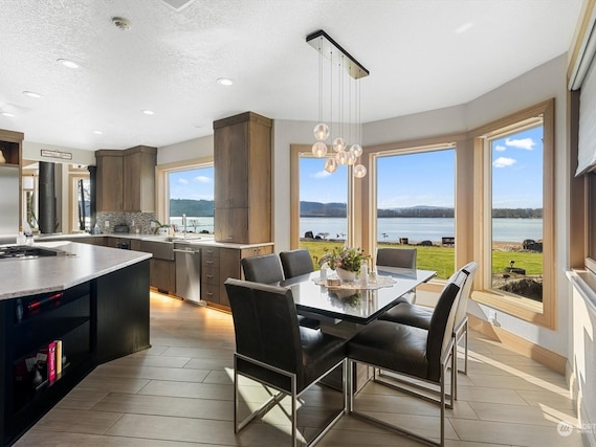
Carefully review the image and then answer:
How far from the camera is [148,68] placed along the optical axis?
2802mm

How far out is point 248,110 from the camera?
3.96 m

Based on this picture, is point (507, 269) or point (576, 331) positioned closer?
point (576, 331)

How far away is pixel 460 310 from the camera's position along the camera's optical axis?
6.97 ft

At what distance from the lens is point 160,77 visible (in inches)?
118

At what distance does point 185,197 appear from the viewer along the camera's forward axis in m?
5.80

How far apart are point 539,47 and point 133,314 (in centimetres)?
404

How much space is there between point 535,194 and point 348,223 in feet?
7.06

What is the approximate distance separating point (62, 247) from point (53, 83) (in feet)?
5.59

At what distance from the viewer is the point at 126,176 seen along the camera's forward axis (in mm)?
6053

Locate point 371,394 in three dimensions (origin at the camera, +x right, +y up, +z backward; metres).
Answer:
(0.52, -1.20, -2.23)

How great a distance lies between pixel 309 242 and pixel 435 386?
250 centimetres

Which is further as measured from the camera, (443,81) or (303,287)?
(443,81)

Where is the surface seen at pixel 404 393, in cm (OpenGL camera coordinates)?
(75, -119, -222)

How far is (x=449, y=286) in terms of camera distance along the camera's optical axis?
5.55 feet

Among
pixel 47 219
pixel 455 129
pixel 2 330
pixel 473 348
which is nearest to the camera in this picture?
pixel 2 330

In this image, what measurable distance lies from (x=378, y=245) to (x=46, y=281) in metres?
3.60

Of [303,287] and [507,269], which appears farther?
[507,269]

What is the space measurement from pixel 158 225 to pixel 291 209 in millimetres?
2899

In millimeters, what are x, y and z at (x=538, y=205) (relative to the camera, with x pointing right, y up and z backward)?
(2215, 164, -2908)

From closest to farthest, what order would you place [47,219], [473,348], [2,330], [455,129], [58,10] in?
[2,330] → [58,10] → [473,348] → [455,129] → [47,219]

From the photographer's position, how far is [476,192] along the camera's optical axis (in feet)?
11.5

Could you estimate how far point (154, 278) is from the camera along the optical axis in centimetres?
511
